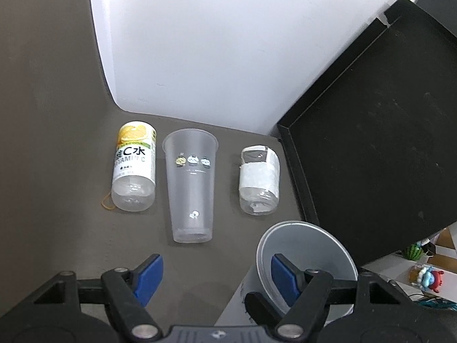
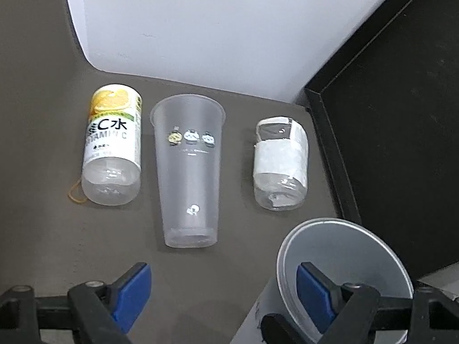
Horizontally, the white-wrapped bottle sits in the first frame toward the left.
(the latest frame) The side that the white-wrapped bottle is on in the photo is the left.
